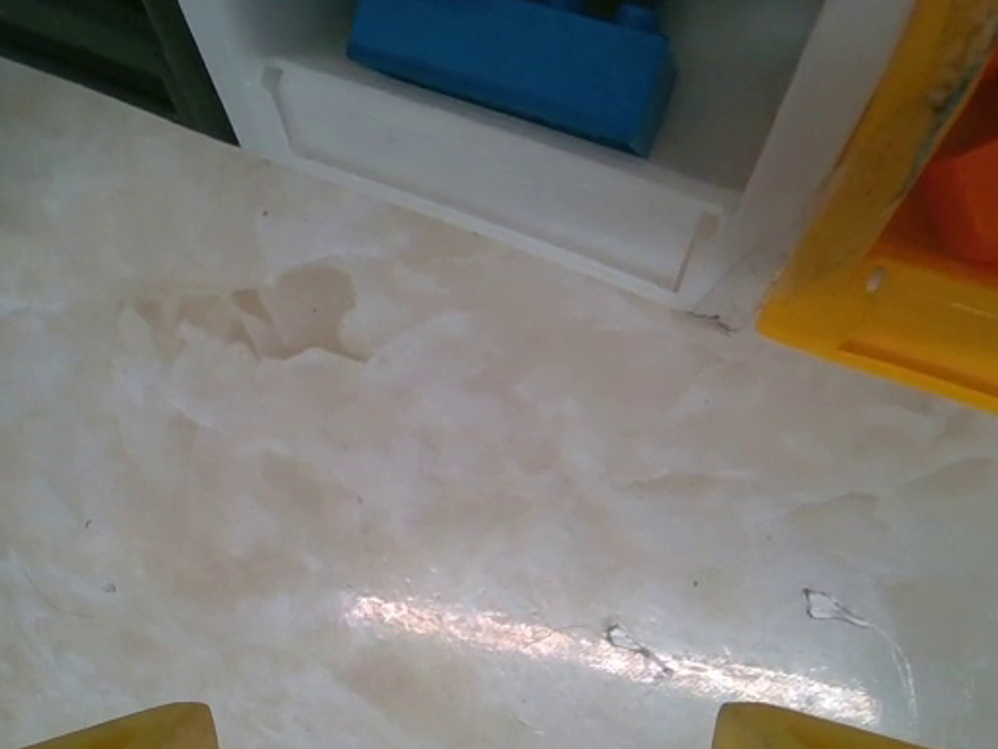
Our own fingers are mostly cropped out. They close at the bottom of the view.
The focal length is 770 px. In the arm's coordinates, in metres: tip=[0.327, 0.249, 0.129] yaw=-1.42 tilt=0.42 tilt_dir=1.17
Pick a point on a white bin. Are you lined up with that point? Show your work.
White bin: pixel (500, 169)
Where the gripper would land: (625, 486)
Error right in the image ≈ -0.020 m
Error up in the image ≈ 0.074 m
Image right, in the arm's axes = (cos(yaw), sin(yaw)) = (cos(-1.42), sin(-1.42)) = (0.150, -0.989)
Image up, in the arm's axes = (-sin(yaw), cos(yaw)) = (0.989, 0.150)
Move = error right × image right + error up × image up = -0.020 × (0.150, -0.989) + 0.074 × (0.989, 0.150) = (0.070, 0.031) m
Target = tip + move = (0.327, 0.249) + (0.070, 0.031) = (0.397, 0.280) m
Distance to move = √(0.070² + 0.031²) = 0.077 m
Lined up (within 0.02 m)? 0.077 ≥ 0.02, so no
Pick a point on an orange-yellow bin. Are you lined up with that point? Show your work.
Orange-yellow bin: pixel (930, 304)
Where the gripper would land: (625, 486)
Error right in the image ≈ 0.057 m
Error up in the image ≈ 0.049 m
Image right, in the arm's axes = (cos(yaw), sin(yaw)) = (cos(-1.42), sin(-1.42)) = (0.150, -0.989)
Image up, in the arm's axes = (-sin(yaw), cos(yaw)) = (0.989, 0.150)
Move = error right × image right + error up × image up = 0.057 × (0.150, -0.989) + 0.049 × (0.989, 0.150) = (0.057, -0.049) m
Target = tip + move = (0.327, 0.249) + (0.057, -0.049) = (0.384, 0.200) m
Distance to move = √(0.057² + (-0.049)²) = 0.075 m
Lined up (within 0.02 m)? 0.075 ≥ 0.02, so no
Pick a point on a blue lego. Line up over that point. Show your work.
Blue lego: pixel (510, 49)
Where the gripper would land: (625, 486)
Error right in the image ≈ -0.021 m
Error up in the image ≈ 0.097 m
Image right, in the arm's axes = (cos(yaw), sin(yaw)) = (cos(-1.42), sin(-1.42)) = (0.150, -0.989)
Image up, in the arm's axes = (-sin(yaw), cos(yaw)) = (0.989, 0.150)
Move = error right × image right + error up × image up = -0.021 × (0.150, -0.989) + 0.097 × (0.989, 0.150) = (0.093, 0.035) m
Target = tip + move = (0.327, 0.249) + (0.093, 0.035) = (0.420, 0.284) m
Distance to move = √(0.093² + 0.035²) = 0.099 m
Lined up before the move (within 0.02 m)? 0.099 ≥ 0.02, so no
